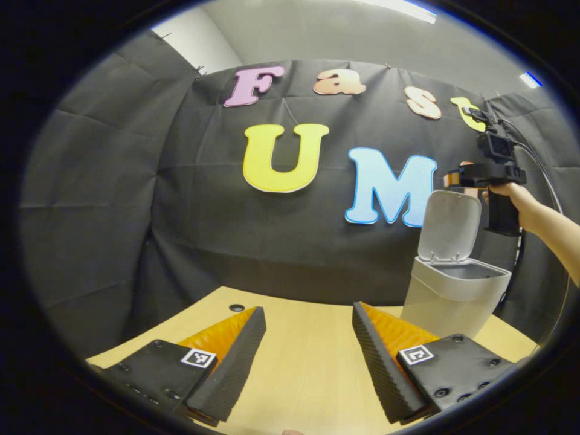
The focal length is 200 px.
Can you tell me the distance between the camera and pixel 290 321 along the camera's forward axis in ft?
1.762

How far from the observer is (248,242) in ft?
2.285

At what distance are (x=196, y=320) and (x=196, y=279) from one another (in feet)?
0.965

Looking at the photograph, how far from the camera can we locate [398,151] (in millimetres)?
599

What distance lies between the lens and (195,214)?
74.7 centimetres

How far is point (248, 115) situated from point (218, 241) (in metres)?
0.624

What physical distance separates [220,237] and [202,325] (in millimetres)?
382

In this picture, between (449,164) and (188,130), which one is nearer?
(449,164)

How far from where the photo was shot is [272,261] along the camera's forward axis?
2.221ft

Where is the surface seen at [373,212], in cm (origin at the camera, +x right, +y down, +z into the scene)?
(28.3, -2.1, 61.1)

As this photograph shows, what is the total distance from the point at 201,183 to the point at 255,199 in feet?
0.881

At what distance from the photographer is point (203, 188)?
2.442ft

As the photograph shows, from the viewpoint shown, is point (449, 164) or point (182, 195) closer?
point (449, 164)

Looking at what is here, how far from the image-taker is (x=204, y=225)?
736mm

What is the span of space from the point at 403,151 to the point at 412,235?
36.0cm

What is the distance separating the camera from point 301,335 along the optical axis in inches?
18.21

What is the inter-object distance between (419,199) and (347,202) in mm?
273

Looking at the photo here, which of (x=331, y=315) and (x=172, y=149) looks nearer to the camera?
(x=331, y=315)

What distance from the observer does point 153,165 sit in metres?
0.791

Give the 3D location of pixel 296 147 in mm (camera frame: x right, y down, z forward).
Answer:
(20, -296, 677)

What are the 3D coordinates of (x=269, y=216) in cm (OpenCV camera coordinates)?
(-7.2, -0.4, 68.3)
